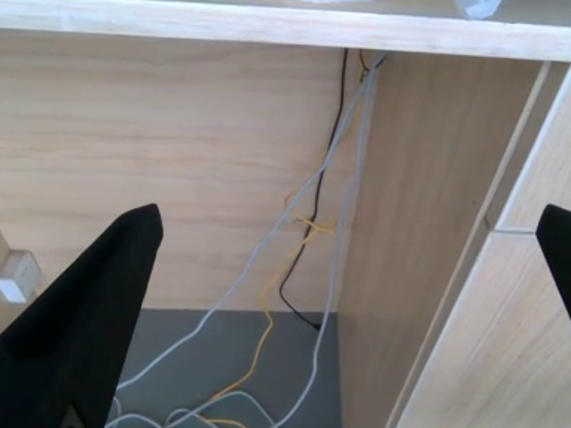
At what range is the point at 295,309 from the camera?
1223 millimetres

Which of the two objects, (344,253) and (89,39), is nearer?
(89,39)

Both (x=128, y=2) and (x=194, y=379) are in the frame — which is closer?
(x=128, y=2)

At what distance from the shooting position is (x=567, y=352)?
442 millimetres

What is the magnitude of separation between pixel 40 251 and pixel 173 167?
1.318ft

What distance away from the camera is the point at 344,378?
1.047 meters

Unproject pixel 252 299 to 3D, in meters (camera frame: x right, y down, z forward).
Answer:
(-0.076, 0.211, 1.213)

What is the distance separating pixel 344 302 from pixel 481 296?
71.7cm

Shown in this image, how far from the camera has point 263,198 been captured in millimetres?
990

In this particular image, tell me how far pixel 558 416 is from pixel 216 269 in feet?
2.532

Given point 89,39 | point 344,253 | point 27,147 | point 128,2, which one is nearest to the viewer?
point 128,2

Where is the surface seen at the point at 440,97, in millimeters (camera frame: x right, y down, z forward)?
(158, -116, 493)

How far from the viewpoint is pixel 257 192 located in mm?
982

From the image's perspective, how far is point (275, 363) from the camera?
44.82 inches

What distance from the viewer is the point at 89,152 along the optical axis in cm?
93.1

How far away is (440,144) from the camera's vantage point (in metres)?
0.485

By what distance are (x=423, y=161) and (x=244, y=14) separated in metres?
0.348

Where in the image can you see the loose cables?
[260, 348]
